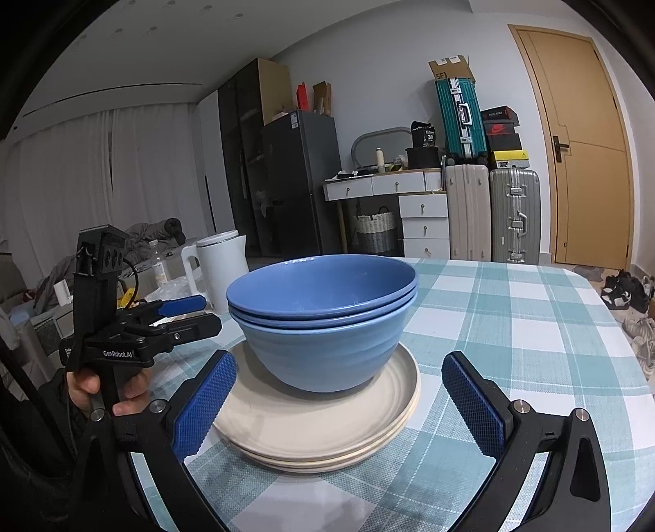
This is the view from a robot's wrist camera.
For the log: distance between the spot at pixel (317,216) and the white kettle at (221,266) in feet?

4.8ft

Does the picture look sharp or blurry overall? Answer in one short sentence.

The picture looks sharp overall.

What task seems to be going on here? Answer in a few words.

Handling stacked dishes with a gripper

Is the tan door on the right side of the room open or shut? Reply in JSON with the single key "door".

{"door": "shut"}

